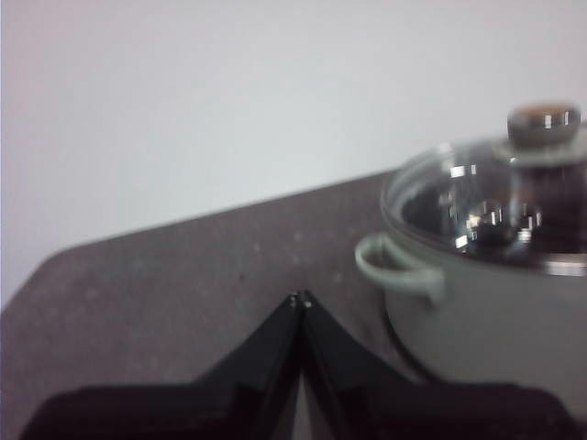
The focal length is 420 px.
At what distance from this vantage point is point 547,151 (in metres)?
0.295

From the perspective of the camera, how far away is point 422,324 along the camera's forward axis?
304 millimetres

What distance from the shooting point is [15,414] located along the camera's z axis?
0.398 meters

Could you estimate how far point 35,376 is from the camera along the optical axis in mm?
448

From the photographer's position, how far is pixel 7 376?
45.5 cm

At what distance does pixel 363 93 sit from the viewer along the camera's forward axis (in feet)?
2.566

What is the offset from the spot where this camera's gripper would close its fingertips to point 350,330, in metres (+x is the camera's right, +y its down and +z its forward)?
(0.051, 0.084, 0.288)

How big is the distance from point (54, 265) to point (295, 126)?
0.490 meters

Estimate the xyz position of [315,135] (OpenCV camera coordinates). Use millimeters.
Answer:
(30, -165, 800)

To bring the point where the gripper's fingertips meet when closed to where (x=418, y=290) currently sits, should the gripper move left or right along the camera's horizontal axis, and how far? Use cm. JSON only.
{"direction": "right", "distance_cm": 7.9}

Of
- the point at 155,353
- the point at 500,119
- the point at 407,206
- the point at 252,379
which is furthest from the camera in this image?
the point at 500,119

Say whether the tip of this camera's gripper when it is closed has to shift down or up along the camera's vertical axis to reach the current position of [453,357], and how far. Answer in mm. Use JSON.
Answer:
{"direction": "down", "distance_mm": 68}

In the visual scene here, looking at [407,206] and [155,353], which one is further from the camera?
[155,353]

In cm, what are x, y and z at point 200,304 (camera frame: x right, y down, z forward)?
(-12.4, 10.5, 51.8)

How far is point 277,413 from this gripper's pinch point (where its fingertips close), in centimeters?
4.6

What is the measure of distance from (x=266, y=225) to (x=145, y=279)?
0.207 metres

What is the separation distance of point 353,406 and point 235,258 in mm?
557

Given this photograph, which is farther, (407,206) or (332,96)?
(332,96)

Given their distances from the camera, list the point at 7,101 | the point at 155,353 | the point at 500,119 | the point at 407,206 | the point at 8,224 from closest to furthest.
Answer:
1. the point at 407,206
2. the point at 155,353
3. the point at 7,101
4. the point at 8,224
5. the point at 500,119

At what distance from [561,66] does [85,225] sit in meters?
0.967

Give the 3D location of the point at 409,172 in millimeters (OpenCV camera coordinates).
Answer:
(103, -45, 394)

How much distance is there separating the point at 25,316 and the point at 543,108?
0.651 m

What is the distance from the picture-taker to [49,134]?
707mm

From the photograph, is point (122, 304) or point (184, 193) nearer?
point (122, 304)

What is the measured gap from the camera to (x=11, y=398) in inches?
16.58

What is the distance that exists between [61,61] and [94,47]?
5.7 centimetres

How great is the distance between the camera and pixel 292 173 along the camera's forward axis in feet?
2.706
